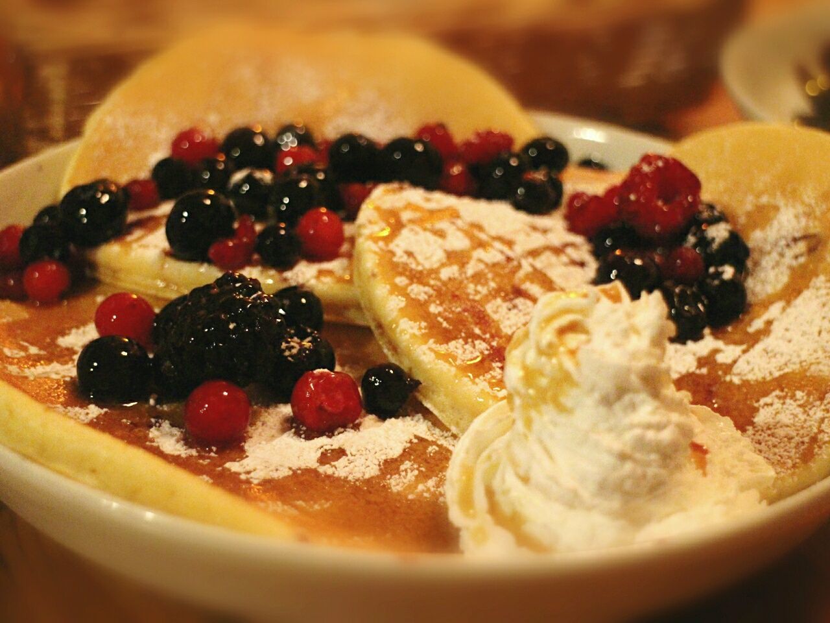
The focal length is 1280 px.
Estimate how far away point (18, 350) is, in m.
0.202
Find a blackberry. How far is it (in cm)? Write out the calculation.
Location: (214, 335)
Endpoints: (156, 374), (270, 299)
Span in pixels = √((270 − 156)² + (374 − 299)²) = 136 px
True span ≈ 2.0 cm
Depth = focal length × true span / span in pixels = 1280 × 2.0 / 136 = 18.8 cm
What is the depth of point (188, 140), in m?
0.258
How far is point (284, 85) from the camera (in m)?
0.287
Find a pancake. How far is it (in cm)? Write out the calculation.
Location: (288, 94)
Endpoints: (92, 114), (491, 77)
Span in pixels = √((491 − 92)² + (114 − 77)²) = 401 px
True span ≈ 8.9 cm
Depth = focal length × true span / span in pixels = 1280 × 8.9 / 401 = 28.4 cm
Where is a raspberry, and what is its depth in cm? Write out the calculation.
Location: (659, 197)
Endpoints: (650, 239), (668, 158)
Span in pixels = √((668 − 650)² + (239 − 158)²) = 83 px
True span ≈ 1.5 cm
Depth = focal length × true span / span in pixels = 1280 × 1.5 / 83 = 23.1 cm
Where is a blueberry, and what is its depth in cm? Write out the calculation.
Location: (114, 370)
Endpoints: (77, 364), (151, 377)
Span in pixels = √((151 − 77)² + (377 − 364)²) = 75 px
True span ≈ 1.1 cm
Depth = focal length × true span / span in pixels = 1280 × 1.1 / 75 = 18.8 cm
